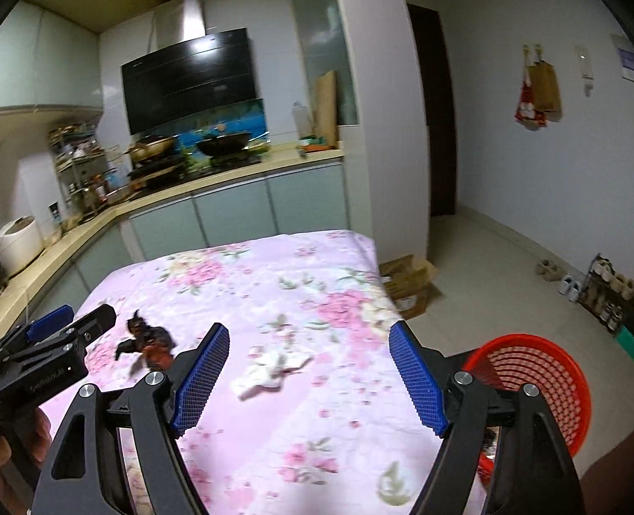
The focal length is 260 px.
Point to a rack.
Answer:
(607, 291)

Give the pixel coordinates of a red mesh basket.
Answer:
[531,380]

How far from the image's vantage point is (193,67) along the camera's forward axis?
1120mm

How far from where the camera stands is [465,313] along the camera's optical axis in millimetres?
1168

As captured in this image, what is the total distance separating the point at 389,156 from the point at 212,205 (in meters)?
0.827

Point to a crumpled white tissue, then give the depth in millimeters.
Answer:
(269,369), 259 millimeters

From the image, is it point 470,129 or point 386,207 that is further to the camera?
point 470,129

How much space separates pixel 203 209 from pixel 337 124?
77.0 cm

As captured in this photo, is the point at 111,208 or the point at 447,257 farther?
the point at 447,257

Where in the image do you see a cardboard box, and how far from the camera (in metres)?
(408, 283), 1.115 metres

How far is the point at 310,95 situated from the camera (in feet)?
4.868

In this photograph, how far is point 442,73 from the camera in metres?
1.636

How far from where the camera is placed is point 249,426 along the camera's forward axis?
21.4 cm

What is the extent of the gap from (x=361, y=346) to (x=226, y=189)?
105.6 cm

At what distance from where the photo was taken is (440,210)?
2.255m

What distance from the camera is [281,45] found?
4.195ft

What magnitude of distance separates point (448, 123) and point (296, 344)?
2.364 meters

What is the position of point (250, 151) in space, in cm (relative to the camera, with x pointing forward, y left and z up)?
(150.9, 42.0, 67.3)

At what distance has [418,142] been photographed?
3.241 ft

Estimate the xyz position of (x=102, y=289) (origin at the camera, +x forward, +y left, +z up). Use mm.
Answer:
(468, 519, -75)

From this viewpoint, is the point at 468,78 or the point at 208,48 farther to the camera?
the point at 468,78

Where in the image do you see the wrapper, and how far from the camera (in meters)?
(151, 342), 0.274 meters
